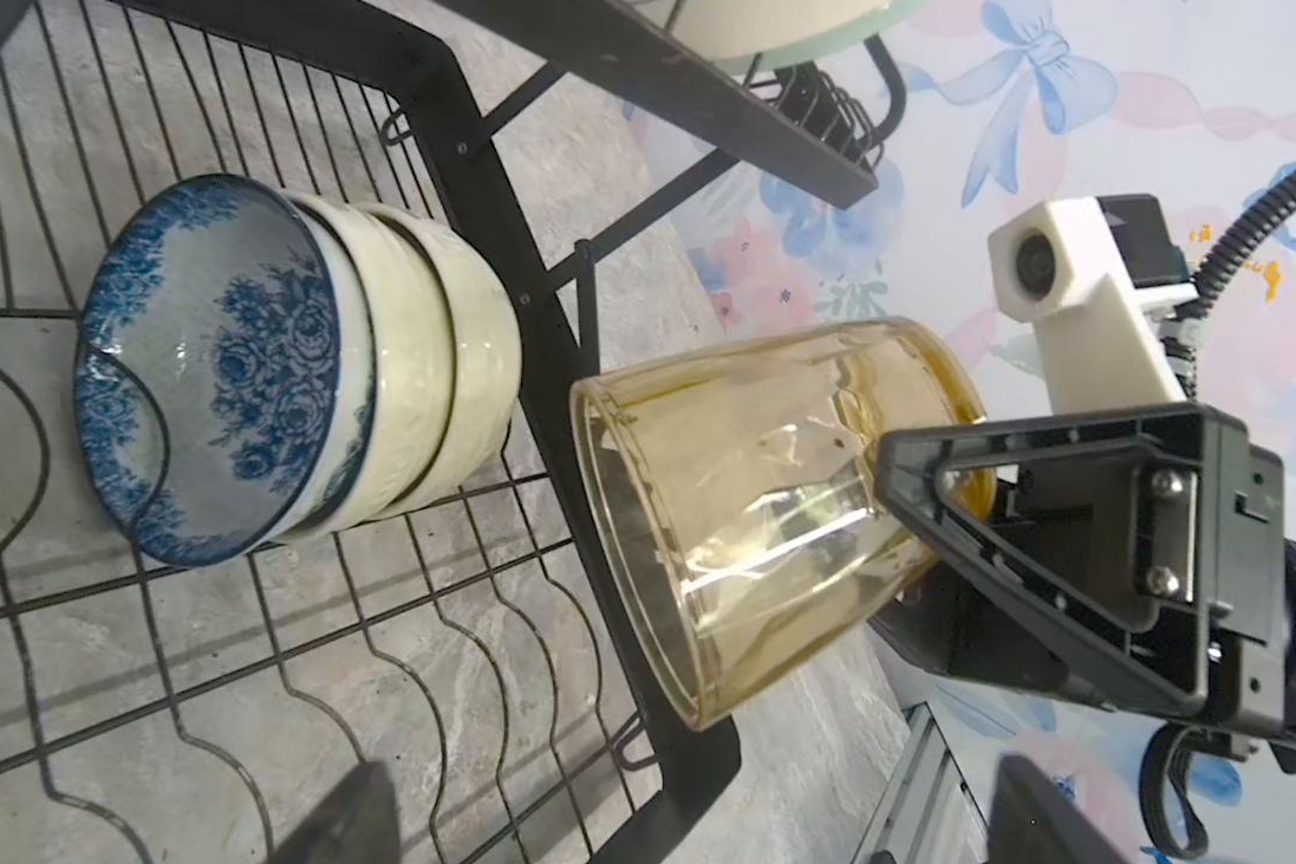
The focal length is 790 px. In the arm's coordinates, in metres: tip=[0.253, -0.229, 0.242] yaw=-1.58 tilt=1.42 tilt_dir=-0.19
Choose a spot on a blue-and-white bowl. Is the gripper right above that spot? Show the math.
Blue-and-white bowl: pixel (216, 364)
Spot straight below the gripper: below the picture
Gap right in the picture ≈ -0.040 m
Gap up in the picture ≈ 0.187 m
Picture right, in the arm's axes = (cos(yaw), sin(yaw)) = (cos(-1.58), sin(-1.58)) = (-0.009, -1.000)
Picture up, in the arm's axes = (-sin(yaw), cos(yaw)) = (1.000, -0.009)
Move = gap right × picture right + gap up × picture up = -0.040 × (-0.009, -1.000) + 0.187 × (1.000, -0.009) = (0.187, 0.038) m
Target = tip + move = (0.253, -0.229) + (0.187, 0.038) = (0.440, -0.191) m
Length of the move = √(0.187² + 0.038²) = 0.191 m
Lined up (within 0.02 m)? 0.191 ≥ 0.02, so no
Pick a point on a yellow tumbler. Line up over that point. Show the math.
Yellow tumbler: pixel (744, 504)
Spot straight below the gripper: below the picture
Gap right in the picture ≈ 0.037 m
Gap up in the picture ≈ 0.074 m
Picture right, in the arm's axes = (cos(yaw), sin(yaw)) = (cos(-1.58), sin(-1.58)) = (-0.009, -1.000)
Picture up, in the arm's axes = (-sin(yaw), cos(yaw)) = (1.000, -0.009)
Move = gap right × picture right + gap up × picture up = 0.037 × (-0.009, -1.000) + 0.074 × (1.000, -0.009) = (0.074, -0.038) m
Target = tip + move = (0.253, -0.229) + (0.074, -0.038) = (0.327, -0.267) m
Length of the move = √(0.074² + (-0.038)²) = 0.083 m
Lined up before moving (within 0.02 m)? 0.083 ≥ 0.02, so no
